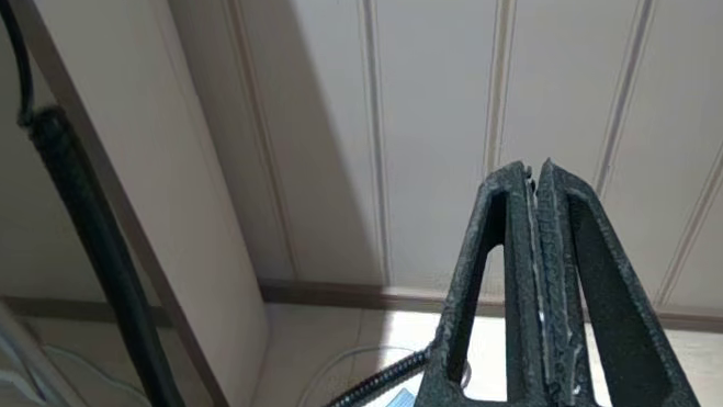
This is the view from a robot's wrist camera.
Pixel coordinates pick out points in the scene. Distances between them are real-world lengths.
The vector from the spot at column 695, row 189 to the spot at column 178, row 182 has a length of 58.8 cm.
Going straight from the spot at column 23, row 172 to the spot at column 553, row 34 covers 62.9 cm.
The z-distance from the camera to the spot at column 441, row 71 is 75.4 cm.
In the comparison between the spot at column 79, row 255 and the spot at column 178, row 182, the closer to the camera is the spot at column 178, row 182.
